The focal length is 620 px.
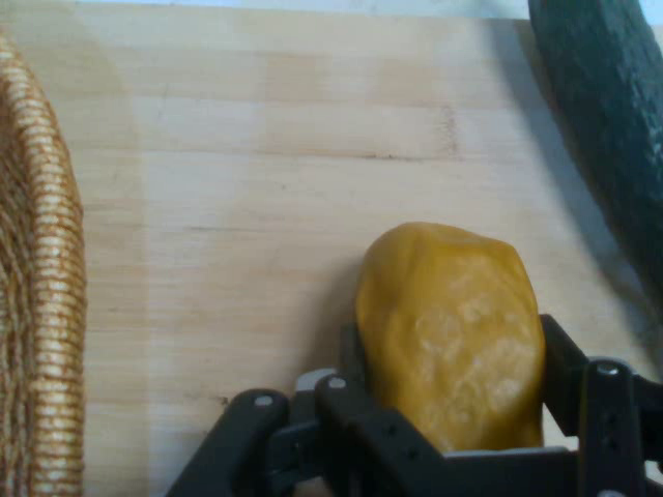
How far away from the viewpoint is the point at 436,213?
0.782 ft

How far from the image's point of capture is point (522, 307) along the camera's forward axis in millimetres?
164

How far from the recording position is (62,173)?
15.7cm

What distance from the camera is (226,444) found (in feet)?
0.381

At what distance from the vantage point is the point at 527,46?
0.878 feet

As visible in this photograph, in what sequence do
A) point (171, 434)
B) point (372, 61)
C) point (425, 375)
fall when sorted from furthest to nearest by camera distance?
point (372, 61), point (171, 434), point (425, 375)

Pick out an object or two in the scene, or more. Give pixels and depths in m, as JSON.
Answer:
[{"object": "yellow-orange lumpy vegetable", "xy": [451, 322], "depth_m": 0.158}, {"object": "long dark cucumber", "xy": [611, 136], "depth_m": 0.228}, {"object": "wooden cutting board", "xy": [260, 207], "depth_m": 0.235}, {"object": "wicker basket", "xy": [41, 312], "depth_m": 0.145}]

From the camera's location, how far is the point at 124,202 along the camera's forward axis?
0.232 meters

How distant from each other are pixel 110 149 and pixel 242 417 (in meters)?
0.149

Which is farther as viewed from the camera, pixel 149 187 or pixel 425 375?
pixel 149 187

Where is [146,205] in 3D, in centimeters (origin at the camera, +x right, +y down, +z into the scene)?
(-6.9, -1.6, 23.2)

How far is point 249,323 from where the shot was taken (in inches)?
8.66

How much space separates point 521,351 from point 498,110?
13.1 cm

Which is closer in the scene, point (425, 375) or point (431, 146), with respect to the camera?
point (425, 375)

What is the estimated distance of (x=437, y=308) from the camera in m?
0.160

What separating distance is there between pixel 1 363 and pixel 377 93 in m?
0.168

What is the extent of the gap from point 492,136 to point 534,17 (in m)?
0.053

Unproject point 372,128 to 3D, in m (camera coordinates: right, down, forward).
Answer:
(0.016, -0.047, 0.249)
